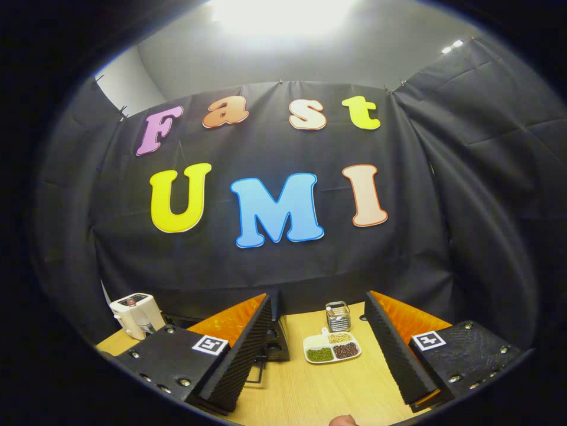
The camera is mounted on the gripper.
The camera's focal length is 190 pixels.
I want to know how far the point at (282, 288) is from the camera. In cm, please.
67.1 centimetres
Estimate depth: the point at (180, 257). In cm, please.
68.9 centimetres
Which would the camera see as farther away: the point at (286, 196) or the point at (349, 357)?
the point at (286, 196)
